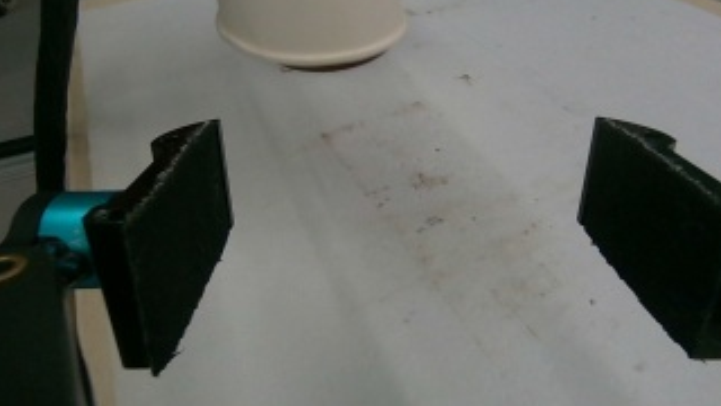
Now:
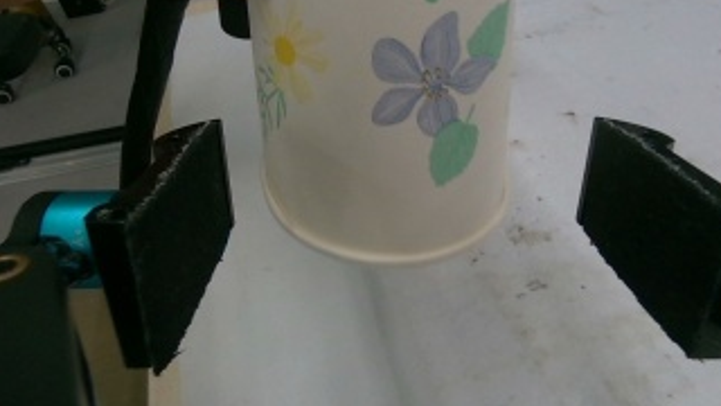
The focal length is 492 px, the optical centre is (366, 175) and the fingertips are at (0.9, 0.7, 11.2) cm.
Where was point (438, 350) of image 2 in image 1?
[349, 281]
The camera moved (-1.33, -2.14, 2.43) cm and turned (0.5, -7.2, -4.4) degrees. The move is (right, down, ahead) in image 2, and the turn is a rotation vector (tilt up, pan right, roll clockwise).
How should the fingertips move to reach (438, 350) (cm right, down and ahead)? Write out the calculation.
In image 1: (349, 281)
Lens distortion: small
With the camera's turn undone = (349, 281) rotated by (-0.5, 7.2, 4.4) degrees = (403, 287)
Disparity in y = 287 - 350 = -63 px
Pixels from centre = 287 - 175 = 112 px
Depth = (focal length · move down - pixels from centre · move ahead) / disparity = (492 · (-2.14) - 112 · 2.43) / (-63) = (-1052.88 - 272.16) / (-63) = -1325.04 / (-63) = 21.0 cm
Right of the camera = (x - centre x) · depth / focal length = (438 - 366) · 21.0 / 492 = 3.1 cm
Down from the camera = (y - centre y) · depth / focal length = (350 - 175) · 21.0 / 492 = 7.5 cm
From the fingertips = (right, down, depth) - fingertips = (3.1, 7.5, 21.0) - (0.9, 0.7, 11.2) = (2.2, 6.8, 9.8) cm
If I closed now, would that point be between the fingertips? no
